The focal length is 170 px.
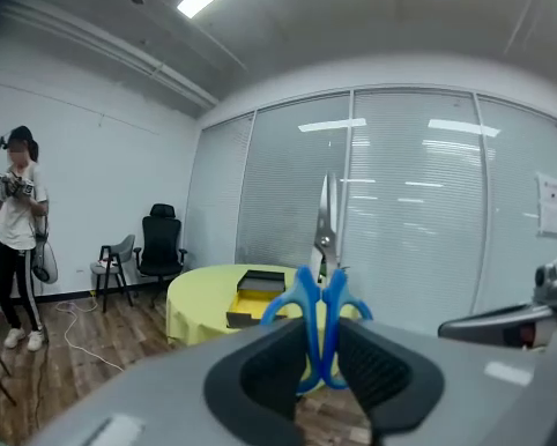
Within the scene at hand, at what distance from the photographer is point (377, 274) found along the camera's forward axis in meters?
1.103

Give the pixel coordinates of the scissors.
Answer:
(322, 305)

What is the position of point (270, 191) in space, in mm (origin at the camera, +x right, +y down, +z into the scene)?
(-76, -306, 1683)

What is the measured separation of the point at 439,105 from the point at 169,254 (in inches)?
134.97

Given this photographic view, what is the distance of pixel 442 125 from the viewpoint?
2.901 ft

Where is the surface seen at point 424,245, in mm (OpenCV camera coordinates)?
(1003, 151, 936)

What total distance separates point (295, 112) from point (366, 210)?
1.235 meters

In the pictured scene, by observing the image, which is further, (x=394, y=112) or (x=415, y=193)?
(x=394, y=112)

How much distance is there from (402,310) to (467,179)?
1.091 m

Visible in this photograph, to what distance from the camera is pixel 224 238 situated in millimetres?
1980

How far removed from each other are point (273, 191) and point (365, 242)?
96.0cm

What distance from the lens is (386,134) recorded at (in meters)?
1.130

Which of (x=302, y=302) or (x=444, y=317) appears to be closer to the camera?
(x=302, y=302)

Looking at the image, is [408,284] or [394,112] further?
[394,112]

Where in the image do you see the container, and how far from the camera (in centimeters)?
[252, 287], 73.7 centimeters

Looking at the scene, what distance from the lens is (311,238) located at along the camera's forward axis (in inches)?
55.78

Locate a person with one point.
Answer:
(19,240)

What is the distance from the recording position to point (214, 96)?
2.454 m

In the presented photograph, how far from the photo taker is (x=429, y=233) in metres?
0.924

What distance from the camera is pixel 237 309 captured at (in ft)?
2.093
